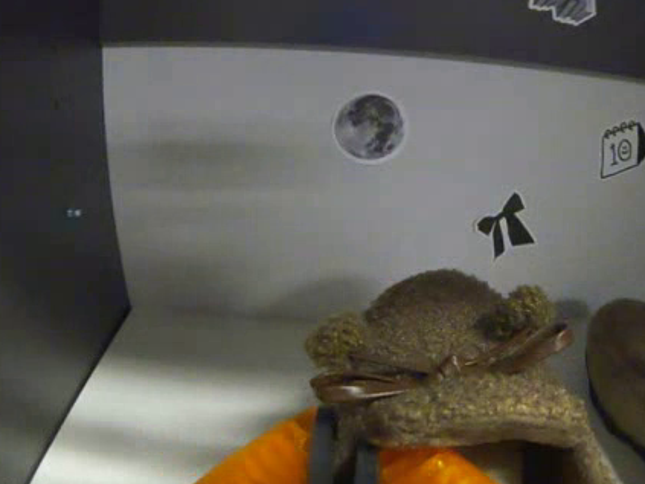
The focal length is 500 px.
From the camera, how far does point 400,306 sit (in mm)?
158

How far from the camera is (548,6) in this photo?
23.1 cm

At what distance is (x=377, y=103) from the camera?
266 millimetres

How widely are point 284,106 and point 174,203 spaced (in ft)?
0.328

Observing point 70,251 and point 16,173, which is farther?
point 70,251

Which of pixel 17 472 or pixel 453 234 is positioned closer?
pixel 17 472

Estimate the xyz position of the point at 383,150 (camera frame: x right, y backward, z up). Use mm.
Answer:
(36, -281, 61)

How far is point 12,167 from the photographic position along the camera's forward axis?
0.182 meters

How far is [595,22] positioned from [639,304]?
0.205 metres

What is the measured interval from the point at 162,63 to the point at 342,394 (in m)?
0.227

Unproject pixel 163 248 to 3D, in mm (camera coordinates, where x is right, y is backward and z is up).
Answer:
(-107, -317, -7)

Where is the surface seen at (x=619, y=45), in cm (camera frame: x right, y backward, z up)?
(18.5, -23.8, 13.3)

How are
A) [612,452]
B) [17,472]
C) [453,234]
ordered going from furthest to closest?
[453,234], [612,452], [17,472]

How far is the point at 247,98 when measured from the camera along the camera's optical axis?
266 mm

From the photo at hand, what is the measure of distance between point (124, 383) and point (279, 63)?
23.7 centimetres

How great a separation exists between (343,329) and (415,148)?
0.547ft

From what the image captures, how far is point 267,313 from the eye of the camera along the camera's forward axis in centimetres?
34.6

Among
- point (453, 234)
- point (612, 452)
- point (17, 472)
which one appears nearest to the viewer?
point (17, 472)

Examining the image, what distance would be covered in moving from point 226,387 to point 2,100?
8.56 inches

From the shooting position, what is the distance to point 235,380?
0.291 meters

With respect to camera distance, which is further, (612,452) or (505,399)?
(612,452)

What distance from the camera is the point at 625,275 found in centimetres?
32.8

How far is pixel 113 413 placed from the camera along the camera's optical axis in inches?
9.92
